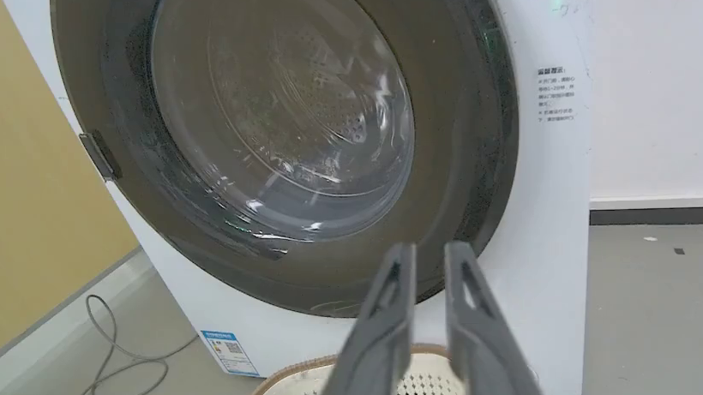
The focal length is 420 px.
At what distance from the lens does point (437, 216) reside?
0.417 metres

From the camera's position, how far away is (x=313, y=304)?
1.806ft

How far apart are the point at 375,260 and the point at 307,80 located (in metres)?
0.212

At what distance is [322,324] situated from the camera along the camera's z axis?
2.016 feet

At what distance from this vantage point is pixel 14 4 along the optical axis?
0.533 m

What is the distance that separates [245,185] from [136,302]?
812 mm

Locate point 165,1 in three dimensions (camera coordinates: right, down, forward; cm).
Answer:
(-17.8, -19.0, 45.4)

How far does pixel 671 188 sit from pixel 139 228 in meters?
0.992

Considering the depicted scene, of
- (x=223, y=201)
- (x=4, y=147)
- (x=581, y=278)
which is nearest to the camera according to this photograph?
(x=581, y=278)

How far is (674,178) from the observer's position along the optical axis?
78.8 centimetres

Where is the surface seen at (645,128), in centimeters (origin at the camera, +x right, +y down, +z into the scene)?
(58.7, -14.4, 77.0)

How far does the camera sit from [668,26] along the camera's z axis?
2.240ft

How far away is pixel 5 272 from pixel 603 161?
132.9 centimetres

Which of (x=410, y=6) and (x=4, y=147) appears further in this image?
(x=4, y=147)

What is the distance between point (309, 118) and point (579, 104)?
294mm

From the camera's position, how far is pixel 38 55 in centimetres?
55.6

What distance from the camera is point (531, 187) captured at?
15.36 inches

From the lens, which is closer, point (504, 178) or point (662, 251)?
point (504, 178)

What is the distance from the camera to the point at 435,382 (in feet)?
1.802

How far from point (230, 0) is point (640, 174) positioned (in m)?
0.827

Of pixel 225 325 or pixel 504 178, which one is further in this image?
pixel 225 325

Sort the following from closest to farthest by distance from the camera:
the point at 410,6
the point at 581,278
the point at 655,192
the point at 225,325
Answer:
the point at 410,6
the point at 581,278
the point at 225,325
the point at 655,192

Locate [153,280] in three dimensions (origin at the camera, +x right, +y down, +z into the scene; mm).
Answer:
(-554, 239, 1276)
